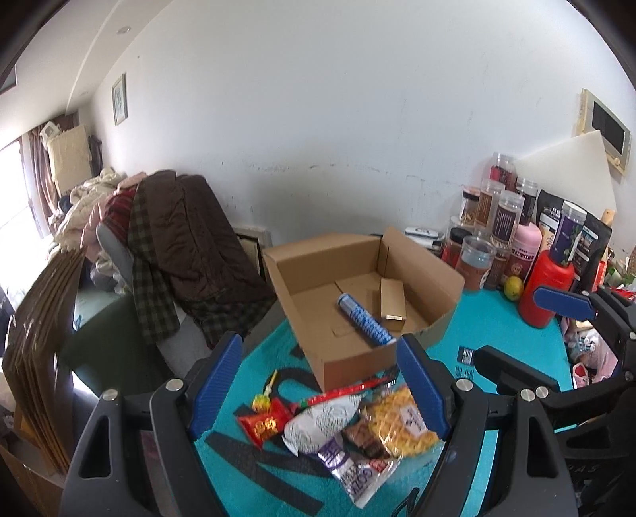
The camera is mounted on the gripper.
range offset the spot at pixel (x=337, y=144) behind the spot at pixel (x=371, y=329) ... 28 cm.
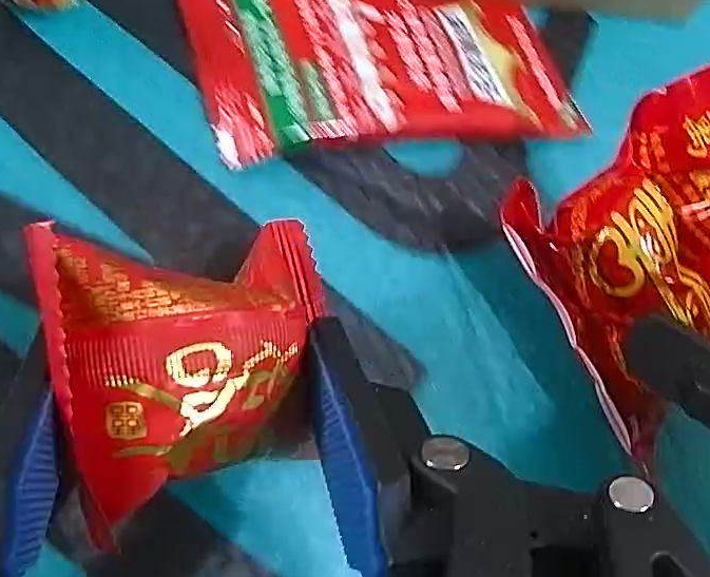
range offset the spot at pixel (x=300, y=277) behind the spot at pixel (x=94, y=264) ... 3 cm.
